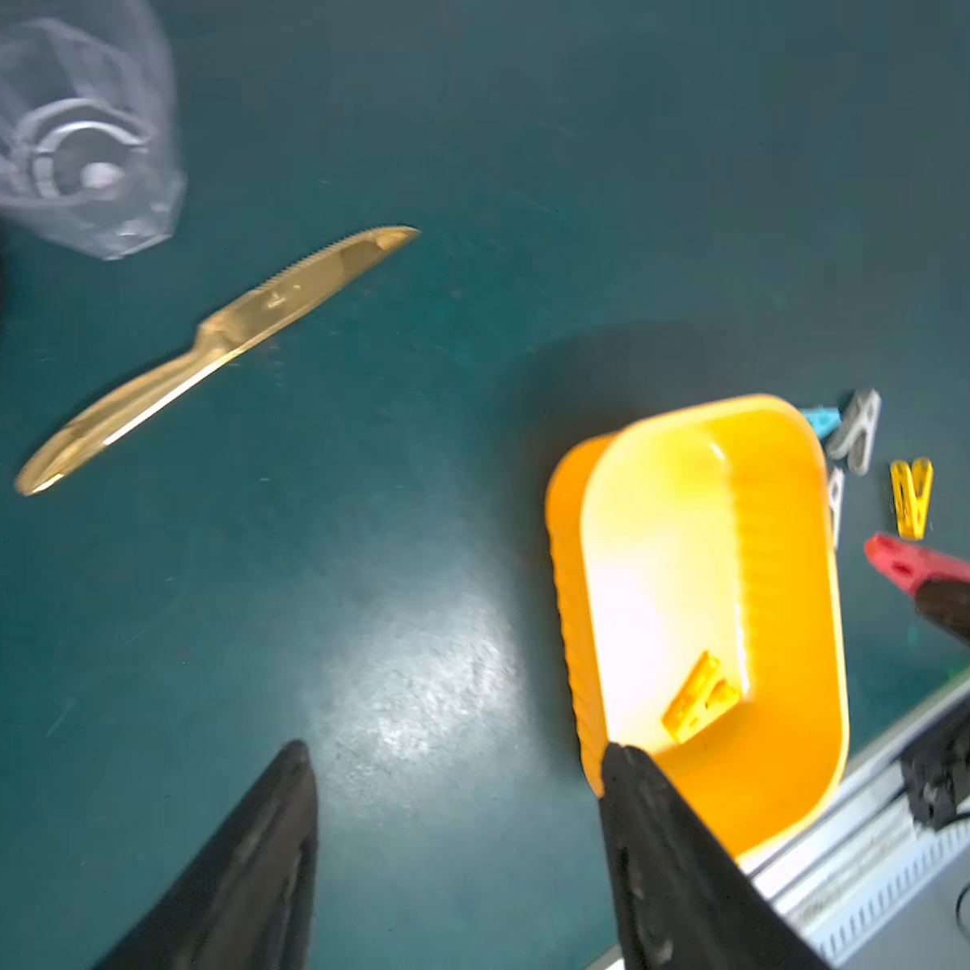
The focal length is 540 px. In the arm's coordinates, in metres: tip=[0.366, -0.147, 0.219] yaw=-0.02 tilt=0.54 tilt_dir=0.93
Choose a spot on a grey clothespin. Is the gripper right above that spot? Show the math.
Grey clothespin: at (849, 446)
Spot straight below the gripper: (341, 562)
Gap right in the image ≈ 0.368 m
Gap up in the image ≈ 0.059 m
Image right, in the arm's axes = (cos(yaw), sin(yaw)) = (cos(-0.02), sin(-0.02)) = (1.000, -0.020)
Image up, in the arm's axes = (-sin(yaw), cos(yaw)) = (0.020, 1.000)
Move = gap right × image right + gap up × image up = 0.368 × (1.000, -0.020) + 0.059 × (0.020, 1.000) = (0.369, 0.052) m
Goal = tip + move = (0.366, -0.147) + (0.369, 0.052) = (0.735, -0.095) m
Distance to move = √(0.369² + 0.052²) = 0.373 m
Lined up (within 0.02 m)? 0.373 ≥ 0.02, so no
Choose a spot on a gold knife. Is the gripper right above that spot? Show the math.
Gold knife: at (267, 308)
Spot straight below the gripper: (341, 562)
Gap right in the image ≈ -0.035 m
Gap up in the image ≈ 0.123 m
Image right, in the arm's axes = (cos(yaw), sin(yaw)) = (cos(-0.02), sin(-0.02)) = (1.000, -0.020)
Image up, in the arm's axes = (-sin(yaw), cos(yaw)) = (0.020, 1.000)
Move = gap right × image right + gap up × image up = -0.035 × (1.000, -0.020) + 0.123 × (0.020, 1.000) = (-0.033, 0.124) m
Goal = tip + move = (0.366, -0.147) + (-0.033, 0.124) = (0.333, -0.023) m
Distance to move = √((-0.033)² + 0.124²) = 0.128 m
Lined up (within 0.02 m)? 0.128 ≥ 0.02, so no
